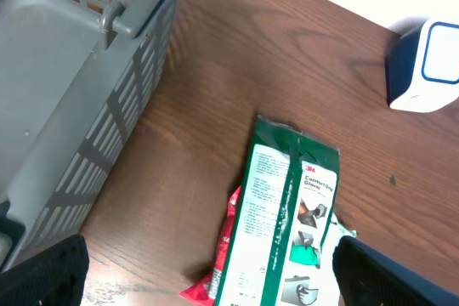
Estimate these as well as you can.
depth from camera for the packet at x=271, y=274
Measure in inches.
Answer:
About 13.0 inches
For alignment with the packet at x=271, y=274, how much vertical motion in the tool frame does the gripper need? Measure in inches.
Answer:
Down by 8.0 inches
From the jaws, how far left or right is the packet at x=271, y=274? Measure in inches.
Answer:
Right by 3.0 inches
